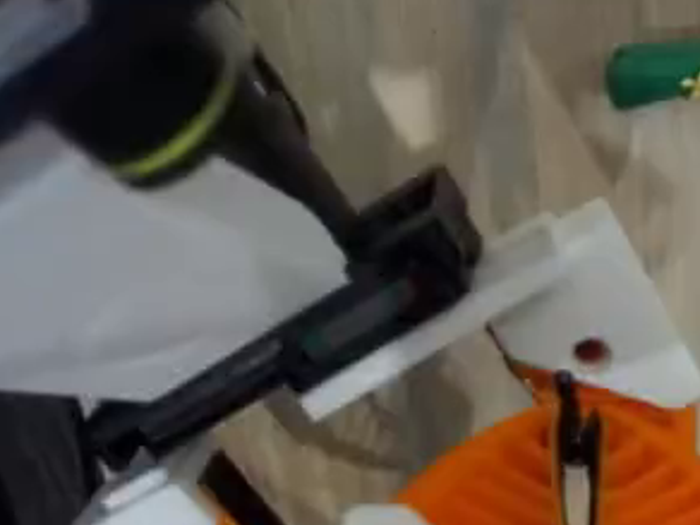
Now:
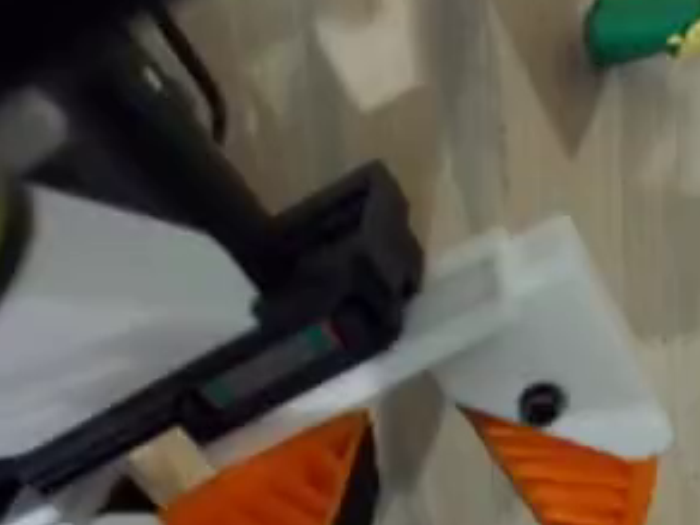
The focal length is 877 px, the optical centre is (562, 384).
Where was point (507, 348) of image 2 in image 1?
[557, 308]
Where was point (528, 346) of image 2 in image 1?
[575, 306]
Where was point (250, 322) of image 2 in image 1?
[344, 279]
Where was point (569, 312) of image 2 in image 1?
[606, 275]
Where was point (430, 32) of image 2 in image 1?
[470, 82]
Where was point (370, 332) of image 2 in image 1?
[445, 286]
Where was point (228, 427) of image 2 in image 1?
[322, 378]
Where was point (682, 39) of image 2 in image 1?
[694, 82]
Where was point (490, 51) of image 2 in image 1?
[523, 98]
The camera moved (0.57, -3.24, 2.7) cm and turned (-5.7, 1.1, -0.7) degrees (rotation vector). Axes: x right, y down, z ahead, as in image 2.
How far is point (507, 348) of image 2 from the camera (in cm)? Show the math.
In image 1: (557, 308)
Lens distortion: small
With the camera's turn undone = (557, 308) rotated by (5.7, -1.1, 0.7) degrees = (541, 219)
Parallax in y = 219 − 348 = -129 px
Pixels from centre = 219 − 384 = -165 px
Depth = (focal length × move down − pixels from centre × move ahead) / parallax = (877 × (-3.24) − (-165) × 2.7) / (-129) = (-2841.48 − (-445.5)) / (-129) = -2395.98 / (-129) = 18.6 cm
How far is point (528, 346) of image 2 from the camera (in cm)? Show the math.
In image 1: (575, 306)
Lens distortion: small
With the camera's turn undone = (575, 306) rotated by (5.7, -1.1, 0.7) degrees = (560, 217)
Parallax in y = 217 − 346 = -129 px
Pixels from centre = 217 − 384 = -167 px
Depth = (focal length × move down − pixels from centre × move ahead) / parallax = (877 × (-3.24) − (-167) × 2.7) / (-129) = (-2841.48 − (-450.9)) / (-129) = -2390.58 / (-129) = 18.5 cm
